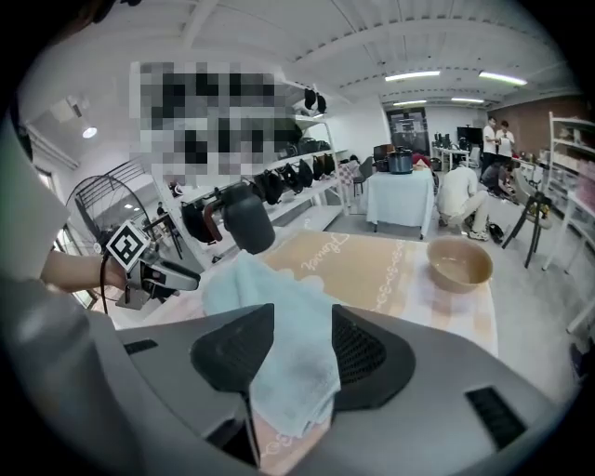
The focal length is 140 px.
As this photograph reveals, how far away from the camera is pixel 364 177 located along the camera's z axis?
2.231 metres

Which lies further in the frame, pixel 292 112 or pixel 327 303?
pixel 292 112

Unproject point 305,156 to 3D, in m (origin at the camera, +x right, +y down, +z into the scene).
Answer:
(0.050, -0.818, 1.330)

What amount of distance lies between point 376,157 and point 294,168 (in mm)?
4220

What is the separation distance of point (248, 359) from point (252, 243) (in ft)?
1.204

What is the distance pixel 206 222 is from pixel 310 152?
1618 millimetres

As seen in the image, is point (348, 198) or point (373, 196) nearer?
point (373, 196)

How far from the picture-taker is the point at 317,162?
4.727 ft

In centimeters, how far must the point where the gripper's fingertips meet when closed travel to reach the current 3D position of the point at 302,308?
13.9

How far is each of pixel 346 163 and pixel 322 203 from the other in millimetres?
860

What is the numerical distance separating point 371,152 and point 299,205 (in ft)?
13.324

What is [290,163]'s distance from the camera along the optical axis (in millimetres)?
1196

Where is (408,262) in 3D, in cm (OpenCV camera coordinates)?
(21.6, 5.4, 23.6)

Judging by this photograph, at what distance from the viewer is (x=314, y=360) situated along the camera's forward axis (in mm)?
144

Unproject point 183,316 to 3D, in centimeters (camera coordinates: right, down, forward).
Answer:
(-29.9, 20.7, 26.5)

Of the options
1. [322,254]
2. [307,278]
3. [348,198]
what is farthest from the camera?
[348,198]

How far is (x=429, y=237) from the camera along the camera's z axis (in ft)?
3.966

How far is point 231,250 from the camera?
2.891 ft

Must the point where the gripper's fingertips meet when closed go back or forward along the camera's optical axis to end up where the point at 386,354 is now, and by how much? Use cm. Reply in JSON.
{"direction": "back", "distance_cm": 6.3}

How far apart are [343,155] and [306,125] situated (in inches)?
157.96

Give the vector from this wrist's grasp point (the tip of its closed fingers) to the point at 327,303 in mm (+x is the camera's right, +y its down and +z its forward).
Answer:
(53, 61, 113)

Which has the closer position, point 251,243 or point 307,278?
point 307,278

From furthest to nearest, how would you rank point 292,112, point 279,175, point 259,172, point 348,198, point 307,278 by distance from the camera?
1. point 348,198
2. point 292,112
3. point 279,175
4. point 259,172
5. point 307,278

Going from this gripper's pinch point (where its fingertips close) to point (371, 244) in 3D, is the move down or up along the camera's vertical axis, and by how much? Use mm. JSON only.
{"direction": "up", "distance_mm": 30}

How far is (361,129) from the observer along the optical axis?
4005 millimetres

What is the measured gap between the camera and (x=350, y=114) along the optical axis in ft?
12.578

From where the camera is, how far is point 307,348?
161mm
